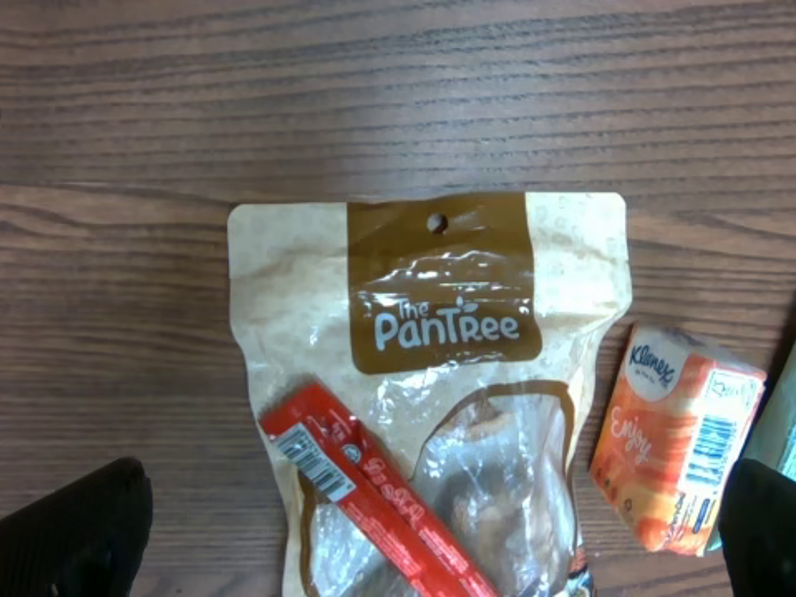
Q: Tell me the sideways distance I'd have to cover to line up with the tan PanTree snack pouch near (438, 304).
A: Right: 0.4 cm.
Q: At what distance from the camera does the tan PanTree snack pouch near (438, 304) appear?
A: ~20.0 cm.
